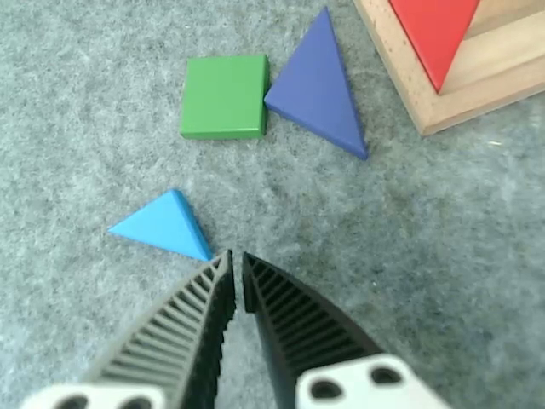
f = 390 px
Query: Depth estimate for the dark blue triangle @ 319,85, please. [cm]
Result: 15.5
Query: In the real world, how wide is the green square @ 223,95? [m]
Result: 0.035
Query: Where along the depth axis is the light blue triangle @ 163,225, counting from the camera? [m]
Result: 0.150
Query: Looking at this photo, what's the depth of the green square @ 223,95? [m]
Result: 0.161
